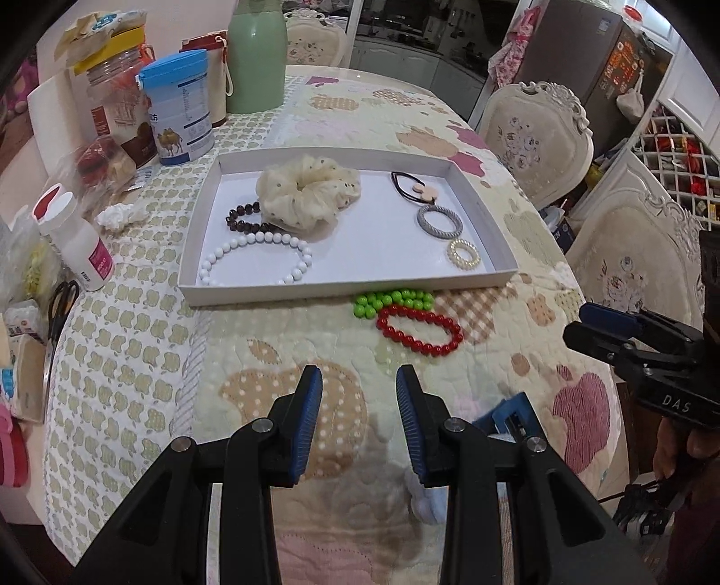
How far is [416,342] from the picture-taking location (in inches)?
9.19

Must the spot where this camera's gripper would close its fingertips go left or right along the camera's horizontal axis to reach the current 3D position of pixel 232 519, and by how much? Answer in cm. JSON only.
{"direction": "left", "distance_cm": 2.8}

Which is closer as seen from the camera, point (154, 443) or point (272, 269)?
point (154, 443)

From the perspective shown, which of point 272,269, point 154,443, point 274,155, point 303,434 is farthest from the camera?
point 274,155

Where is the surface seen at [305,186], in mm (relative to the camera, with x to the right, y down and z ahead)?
(-58, -123, 272)

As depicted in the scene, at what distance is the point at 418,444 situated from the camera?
7.5 cm

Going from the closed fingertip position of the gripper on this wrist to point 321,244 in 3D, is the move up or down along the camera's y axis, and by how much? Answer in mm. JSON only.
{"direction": "up", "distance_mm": 93}

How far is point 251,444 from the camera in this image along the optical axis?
0.07 metres

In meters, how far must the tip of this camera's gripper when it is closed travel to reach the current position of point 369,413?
0.09

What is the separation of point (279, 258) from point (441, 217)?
0.21 meters

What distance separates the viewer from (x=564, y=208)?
53.30 inches

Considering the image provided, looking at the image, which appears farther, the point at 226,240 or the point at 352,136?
the point at 352,136

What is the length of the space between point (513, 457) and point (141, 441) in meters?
0.25

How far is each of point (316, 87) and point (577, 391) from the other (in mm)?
806

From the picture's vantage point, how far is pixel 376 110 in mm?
500

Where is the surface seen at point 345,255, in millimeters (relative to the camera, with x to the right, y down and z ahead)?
(-15, -47, 273)

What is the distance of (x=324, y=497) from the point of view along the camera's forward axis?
0.540 ft

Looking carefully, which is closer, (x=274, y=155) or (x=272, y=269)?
(x=272, y=269)

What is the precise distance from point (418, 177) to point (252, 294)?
0.29m

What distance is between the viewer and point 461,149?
470 millimetres

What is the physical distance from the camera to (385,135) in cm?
43.7

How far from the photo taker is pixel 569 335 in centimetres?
14.4

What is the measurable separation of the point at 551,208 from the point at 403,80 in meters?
2.38

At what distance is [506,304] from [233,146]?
1.472 feet

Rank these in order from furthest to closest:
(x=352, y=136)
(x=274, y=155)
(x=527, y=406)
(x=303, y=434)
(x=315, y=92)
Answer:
(x=315, y=92)
(x=352, y=136)
(x=274, y=155)
(x=527, y=406)
(x=303, y=434)

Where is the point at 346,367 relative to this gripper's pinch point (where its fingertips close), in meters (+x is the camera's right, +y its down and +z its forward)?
(-0.011, 0.018, 0.089)

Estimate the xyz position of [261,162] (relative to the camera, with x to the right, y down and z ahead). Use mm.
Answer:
(-129, -183, 315)
